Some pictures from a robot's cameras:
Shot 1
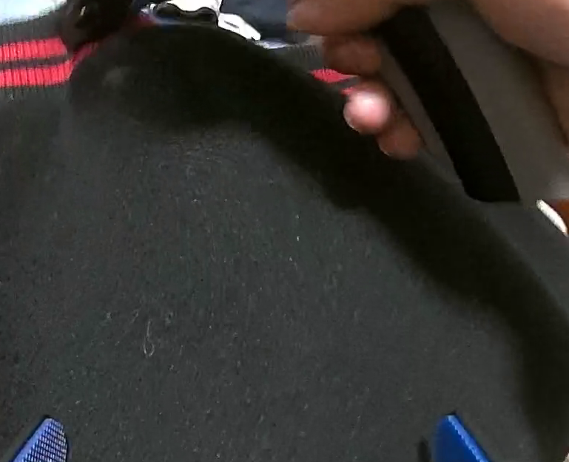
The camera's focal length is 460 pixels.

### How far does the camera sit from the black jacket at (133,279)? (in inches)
About 5.3 in.

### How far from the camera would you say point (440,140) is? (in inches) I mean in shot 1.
About 5.2 in.

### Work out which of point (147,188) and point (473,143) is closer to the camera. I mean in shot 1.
Point (473,143).

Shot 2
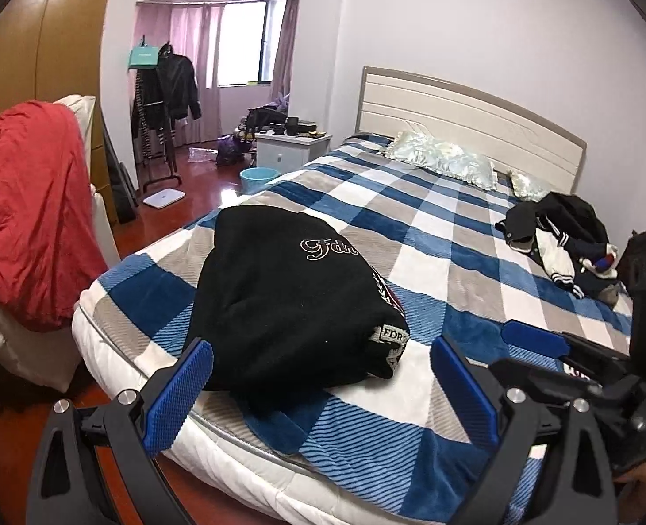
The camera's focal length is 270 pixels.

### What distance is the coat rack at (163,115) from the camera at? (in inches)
About 70.0 in.

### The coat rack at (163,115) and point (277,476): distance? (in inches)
About 98.2 in.

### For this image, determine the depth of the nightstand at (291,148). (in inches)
About 70.0 in.

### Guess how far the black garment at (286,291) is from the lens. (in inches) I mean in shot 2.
About 13.5 in.

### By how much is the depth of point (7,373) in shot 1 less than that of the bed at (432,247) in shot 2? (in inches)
23.9 in.

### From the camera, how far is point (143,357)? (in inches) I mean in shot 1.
About 4.8 in.

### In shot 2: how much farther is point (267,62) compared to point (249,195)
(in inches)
About 86.8 in.

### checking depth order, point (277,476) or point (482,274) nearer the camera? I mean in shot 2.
Point (277,476).

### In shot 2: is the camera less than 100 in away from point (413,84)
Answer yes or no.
Yes.

